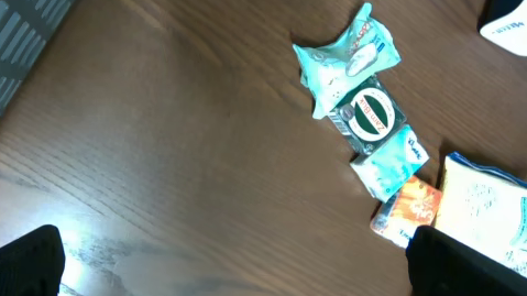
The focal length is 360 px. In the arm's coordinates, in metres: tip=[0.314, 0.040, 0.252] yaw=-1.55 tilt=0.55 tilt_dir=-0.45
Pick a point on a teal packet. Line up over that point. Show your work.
Teal packet: at (338, 64)
Where the gripper would land: (160, 163)
Offset right in the image ≈ 0.169 m
Offset up in the image ≈ 0.099 m
Image right, in the arm's axes = (cos(yaw), sin(yaw)) = (cos(-1.55), sin(-1.55)) = (0.021, -1.000)
Image up, in the arm's axes = (-sin(yaw), cos(yaw)) = (1.000, 0.021)
Move = offset right * image right + offset up * image up = 0.169 * (0.021, -1.000) + 0.099 * (1.000, 0.021) = (0.103, -0.167) m
Goal = tip + move = (0.314, 0.040) + (0.103, -0.167) = (0.417, -0.127) m
Distance to move = sqrt(0.103^2 + (-0.167)^2) = 0.196 m
Lined up before the move (within 0.02 m)? 0.196 >= 0.02, so no
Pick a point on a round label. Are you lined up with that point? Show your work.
Round label: at (375, 116)
Where the gripper would land: (160, 163)
Offset right in the image ≈ 0.220 m
Offset up in the image ≈ 0.048 m
Image right, in the arm's axes = (cos(yaw), sin(yaw)) = (cos(-1.55), sin(-1.55)) = (0.021, -1.000)
Image up, in the arm's axes = (-sin(yaw), cos(yaw)) = (1.000, 0.021)
Move = offset right * image right + offset up * image up = 0.220 * (0.021, -1.000) + 0.048 * (1.000, 0.021) = (0.053, -0.219) m
Goal = tip + move = (0.314, 0.040) + (0.053, -0.219) = (0.367, -0.179) m
Distance to move = sqrt(0.053^2 + (-0.219)^2) = 0.225 m
Lined up (within 0.02 m)? 0.225 >= 0.02, so no
